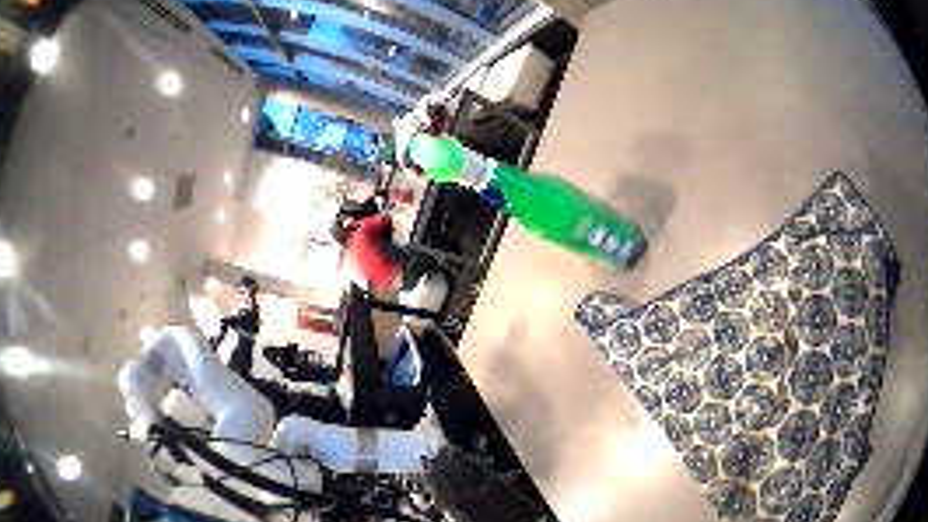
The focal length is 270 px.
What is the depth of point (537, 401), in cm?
38.7
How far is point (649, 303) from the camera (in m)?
0.25
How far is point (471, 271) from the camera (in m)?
1.99
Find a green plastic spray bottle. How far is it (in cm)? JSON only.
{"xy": [548, 204], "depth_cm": 23.5}
